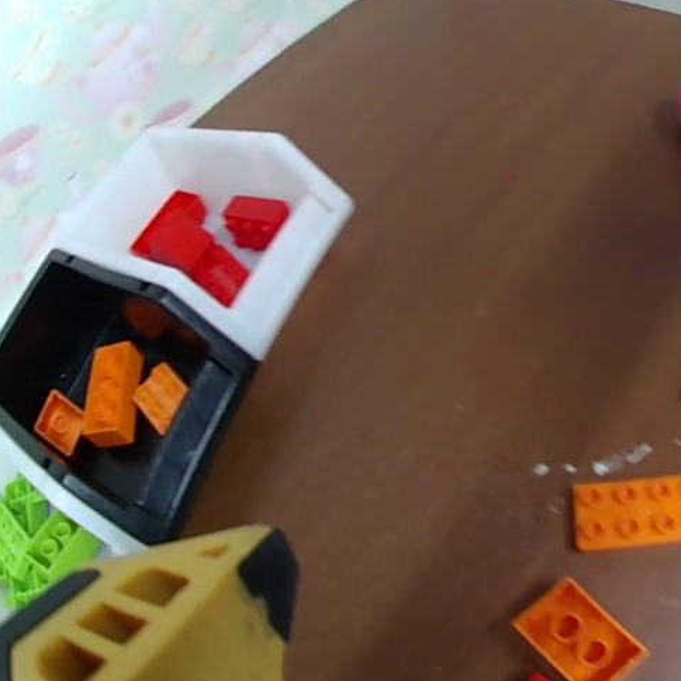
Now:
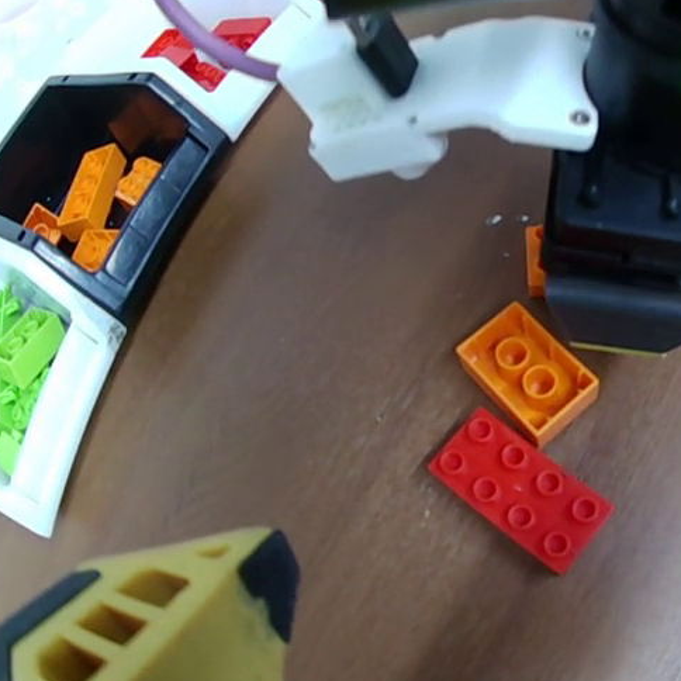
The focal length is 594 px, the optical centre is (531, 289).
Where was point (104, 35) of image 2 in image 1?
[109, 198]
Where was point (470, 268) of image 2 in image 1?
[518, 523]
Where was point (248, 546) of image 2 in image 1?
on the gripper
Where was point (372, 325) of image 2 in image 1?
[422, 579]
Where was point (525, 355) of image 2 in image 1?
[577, 624]
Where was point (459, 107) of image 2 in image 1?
moved
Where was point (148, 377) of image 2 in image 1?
hidden
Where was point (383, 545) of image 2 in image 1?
out of view
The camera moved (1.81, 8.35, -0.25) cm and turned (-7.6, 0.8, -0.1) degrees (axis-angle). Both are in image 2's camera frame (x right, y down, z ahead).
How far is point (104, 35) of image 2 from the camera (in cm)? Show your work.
Match in image 1: (109, 198)
Lens distortion: too large to triangulate
Depth by eye: about 31.7 cm
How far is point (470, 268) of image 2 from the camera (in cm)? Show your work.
Match in image 1: (518, 523)
Lens distortion: too large to triangulate
Depth by eye: about 27.4 cm
